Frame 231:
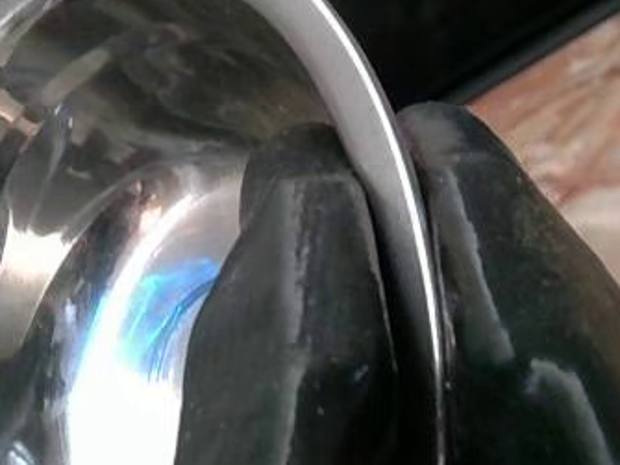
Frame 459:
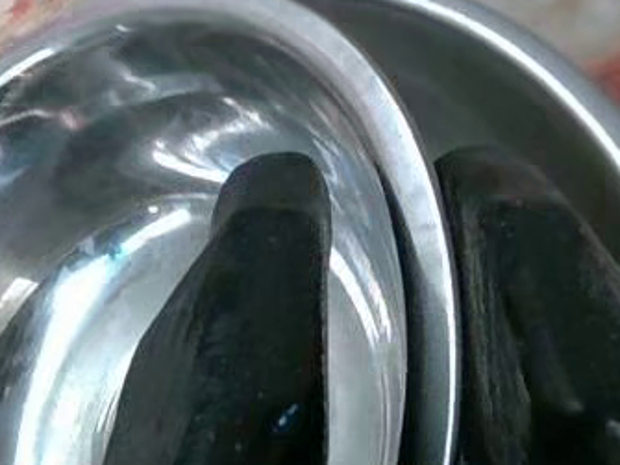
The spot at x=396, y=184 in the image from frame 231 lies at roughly 7 cm from the camera.
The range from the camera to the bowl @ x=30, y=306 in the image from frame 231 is 17 cm.
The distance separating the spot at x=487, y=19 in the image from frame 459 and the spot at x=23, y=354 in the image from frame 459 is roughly 12 cm.
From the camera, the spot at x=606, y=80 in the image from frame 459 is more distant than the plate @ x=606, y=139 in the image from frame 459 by 2 cm.
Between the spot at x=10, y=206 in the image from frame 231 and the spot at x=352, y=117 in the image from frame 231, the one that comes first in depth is the spot at x=352, y=117 in the image from frame 231.
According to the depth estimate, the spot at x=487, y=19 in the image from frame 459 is 14 cm from the camera.
